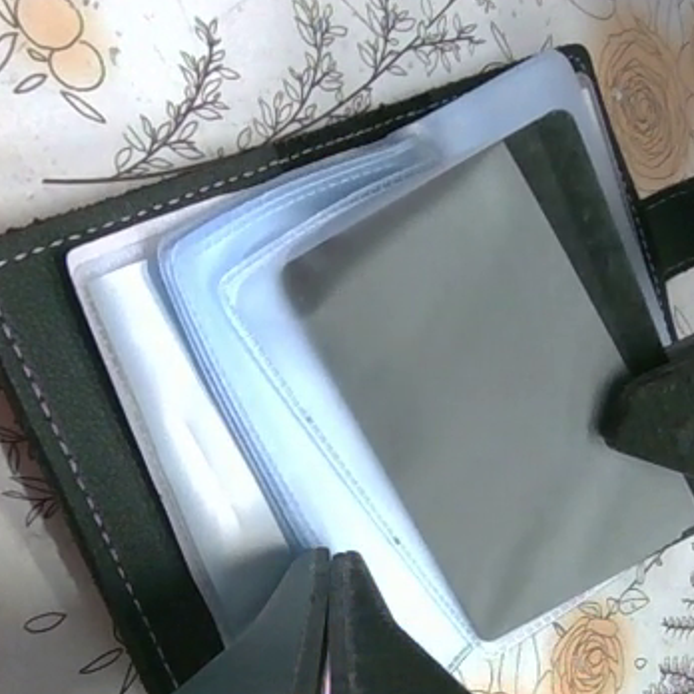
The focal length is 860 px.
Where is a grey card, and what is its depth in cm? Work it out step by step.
Location: (459, 338)
Endpoints: (379, 457), (604, 333)
Size in the image = √((604 − 379)² + (457 − 333)²) = 257 px
True size ≈ 4.6 cm
Distance from the camera = focal length × true size / size in the image = 860 × 4.6 / 257 = 15.4 cm
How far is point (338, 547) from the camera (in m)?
0.15
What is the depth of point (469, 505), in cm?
15.3
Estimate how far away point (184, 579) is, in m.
0.13
